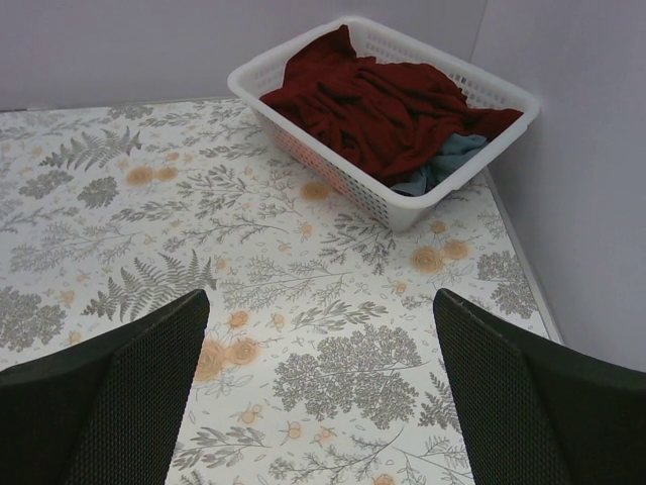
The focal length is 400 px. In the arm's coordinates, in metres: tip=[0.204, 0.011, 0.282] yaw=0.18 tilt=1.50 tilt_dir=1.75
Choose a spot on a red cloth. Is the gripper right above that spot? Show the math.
Red cloth: pixel (385, 116)
Where the gripper would land: (333, 439)
Offset right in the image ~ 0.067 m
Offset up in the image ~ 0.335 m
Image right, in the arm's axes = (cos(yaw), sin(yaw)) = (cos(0.18), sin(0.18)) = (0.984, 0.179)
Image up, in the arm's axes = (-sin(yaw), cos(yaw)) = (-0.179, 0.984)
Move = offset right * image right + offset up * image up = 0.067 * (0.984, 0.179) + 0.335 * (-0.179, 0.984) = (0.006, 0.342) m
Goal = tip + move = (0.204, 0.011) + (0.006, 0.342) = (0.210, 0.353) m
Length of the move = sqrt(0.006**2 + 0.342**2) = 0.342 m
Lined up (within 0.02 m)? 0.342 >= 0.02, so no
